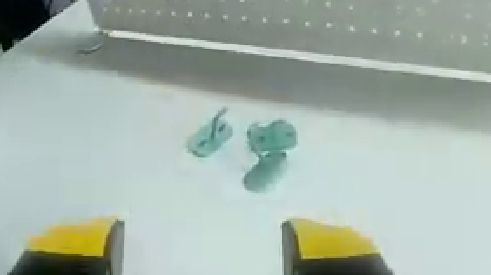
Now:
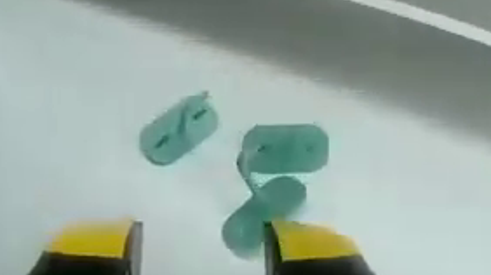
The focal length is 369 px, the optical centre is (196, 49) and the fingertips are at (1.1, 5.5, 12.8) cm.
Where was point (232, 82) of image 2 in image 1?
[240, 110]
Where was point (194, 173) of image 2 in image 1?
[223, 158]
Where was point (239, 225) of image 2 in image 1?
[254, 177]
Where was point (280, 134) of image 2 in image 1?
[271, 129]
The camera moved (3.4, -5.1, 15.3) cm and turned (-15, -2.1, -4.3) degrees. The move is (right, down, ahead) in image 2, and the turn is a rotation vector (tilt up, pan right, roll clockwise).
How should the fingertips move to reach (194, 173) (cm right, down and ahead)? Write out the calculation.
In image 1: (223, 158)
Lens distortion: small
Corrected for the turn = (223, 158) rotated by (15, 2.1, 4.3) degrees = (231, 61)
Disparity in y = 61 - 173 = -112 px
Pixels from centre = 61 - 49 = 12 px
Depth = (focal length * move down - pixels from centre * move ahead) / disparity = (369 * (-5.1) - 12 * 15.3) / (-112) = (-1881.9 - 183.6) / (-112) = -2065.5 / (-112) = 18.4 cm
Right of the camera ≈ -0.1 cm
Down from the camera ≈ 6.4 cm
From the fingertips = (right, down, depth) - fingertips = (-0.1, 6.4, 18.4) - (1.1, 5.5, 12.8) = (-1.2, 0.9, 5.6) cm
Would the fingertips close on that exact spot? no
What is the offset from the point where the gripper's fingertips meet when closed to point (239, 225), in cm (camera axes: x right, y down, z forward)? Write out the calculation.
In image 1: (254, 177)
Lens distortion: large, but it has little effect on this depth
Corrected for the turn = (254, 177) rotated by (15, 2.1, 4.3) degrees = (259, 80)
Disparity in y = 80 - 225 = -145 px
Pixels from centre = 80 - 49 = 31 px
Depth = (focal length * move down - pixels from centre * move ahead) / disparity = (369 * (-5.1) - 31 * 15.3) / (-145) = (-1881.9 - 474.3) / (-145) = -2356.2 / (-145) = 16.2 cm
Right of the camera ≈ 2.1 cm
Down from the camera ≈ 8.4 cm
From the fingertips = (right, down, depth) - fingertips = (2.1, 8.4, 16.2) - (1.1, 5.5, 12.8) = (1.0, 2.9, 3.4) cm
Would the fingertips close on that exact spot? no
